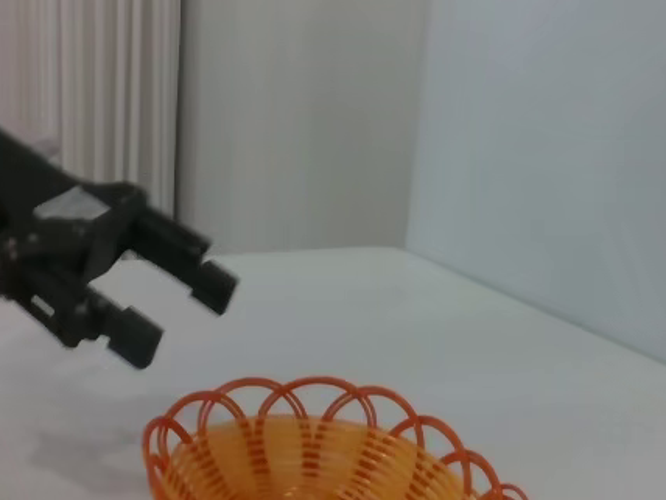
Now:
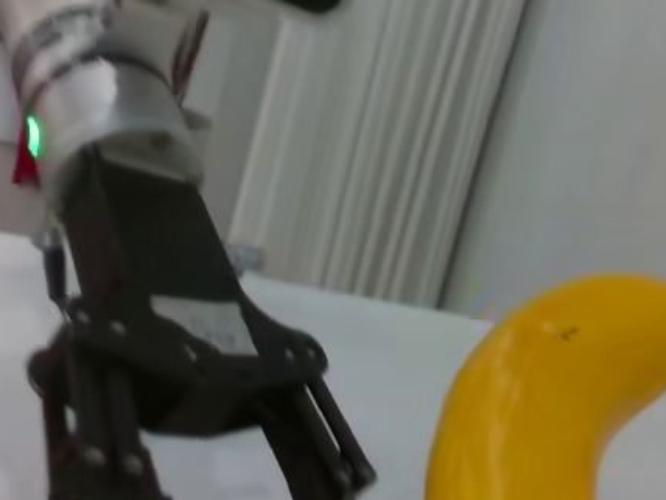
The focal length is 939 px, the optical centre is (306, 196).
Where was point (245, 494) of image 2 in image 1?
[48, 416]
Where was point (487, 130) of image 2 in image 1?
[178, 130]
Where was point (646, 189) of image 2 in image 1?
[320, 145]
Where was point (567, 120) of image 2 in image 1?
[244, 104]
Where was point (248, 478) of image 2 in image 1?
[47, 407]
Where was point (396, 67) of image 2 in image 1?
[79, 88]
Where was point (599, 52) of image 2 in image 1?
[256, 39]
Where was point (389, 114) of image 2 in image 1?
[84, 133]
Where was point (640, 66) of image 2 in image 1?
[291, 44]
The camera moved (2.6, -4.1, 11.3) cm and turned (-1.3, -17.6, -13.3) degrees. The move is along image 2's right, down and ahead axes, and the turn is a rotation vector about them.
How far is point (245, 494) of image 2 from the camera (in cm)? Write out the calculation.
In image 1: (48, 416)
Lens distortion: small
Corrected for the turn = (48, 416) rotated by (1.3, 17.6, 13.3) degrees = (302, 355)
Shift in y = 355 - 494 = -139 px
Pixels from centre = 355 - 196 = 159 px
Depth = (focal length × move down - pixels from centre × move ahead) / shift = (939 × (-4.1) - 159 × 11.3) / (-139) = (-3849.9 - 1796.7) / (-139) = -5646.6 / (-139) = 40.6 cm
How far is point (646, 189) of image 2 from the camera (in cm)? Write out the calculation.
In image 1: (320, 145)
Lens distortion: small
Corrected for the turn = (320, 145) rotated by (1.3, 17.6, 13.3) degrees = (632, 160)
Shift in y = 160 - 189 = -29 px
Pixels from centre = 160 - 196 = -36 px
Depth = (focal length × move down - pixels from centre × move ahead) / shift = (939 × (-4.1) - (-36) × 11.3) / (-29) = (-3849.9 - (-406.8)) / (-29) = -3443.1 / (-29) = 118.7 cm
